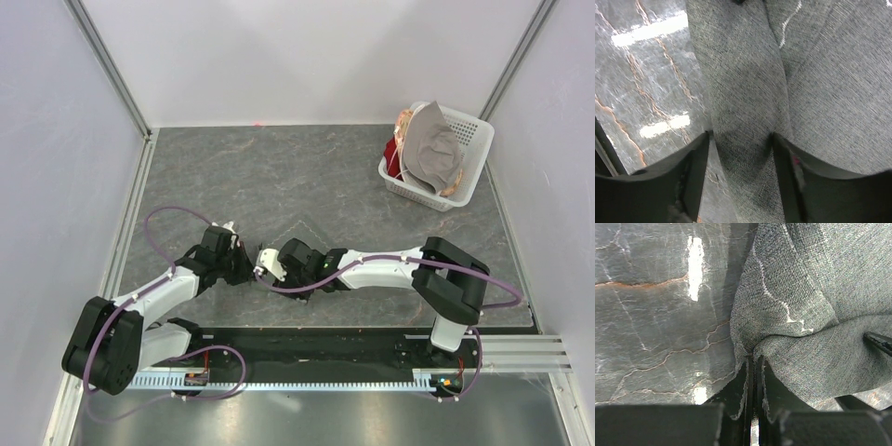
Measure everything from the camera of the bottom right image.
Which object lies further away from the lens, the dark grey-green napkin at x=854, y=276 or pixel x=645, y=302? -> the dark grey-green napkin at x=854, y=276
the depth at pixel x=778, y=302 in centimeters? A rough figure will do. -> about 14 cm
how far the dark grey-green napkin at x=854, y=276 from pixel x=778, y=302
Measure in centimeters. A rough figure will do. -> about 8 cm
